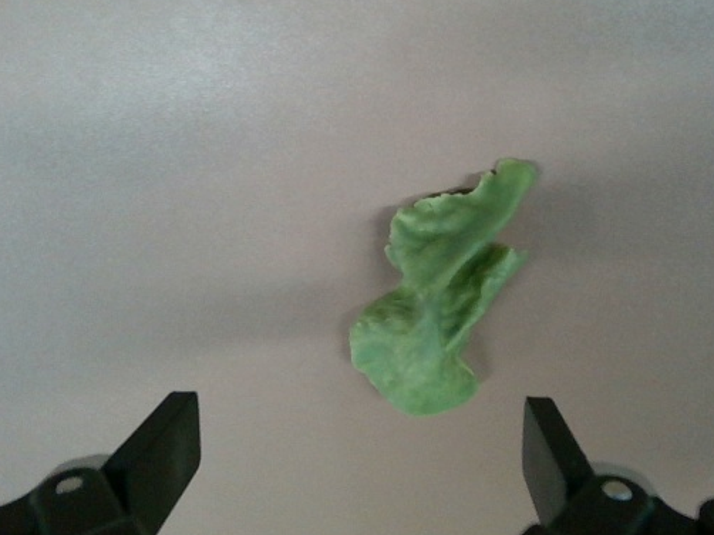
### depth from camera for the small wrinkled green lettuce leaf at (438, 310)
(Unit: mm) A rough figure will do.
The small wrinkled green lettuce leaf at (438, 310) sits about 239mm away.

### Up or down in my own frame, to aim at the small wrinkled green lettuce leaf at (438, 310)?
The answer is up.

### teleop check: sideways distance from claw to the small wrinkled green lettuce leaf at (438, 310) in mm? A rough figure will do.
28mm to the right, roughly.

